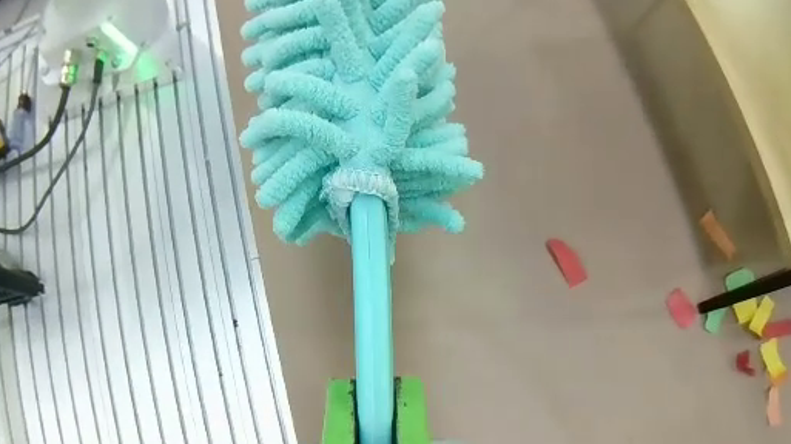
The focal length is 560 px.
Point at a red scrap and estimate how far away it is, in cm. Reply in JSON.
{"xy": [565, 256], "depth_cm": 48.1}
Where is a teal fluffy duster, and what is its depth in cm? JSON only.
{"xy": [352, 73], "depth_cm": 15.3}
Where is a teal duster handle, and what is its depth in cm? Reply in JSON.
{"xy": [369, 218], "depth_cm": 14.6}
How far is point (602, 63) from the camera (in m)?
0.52
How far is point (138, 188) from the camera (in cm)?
69.7
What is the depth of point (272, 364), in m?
0.63
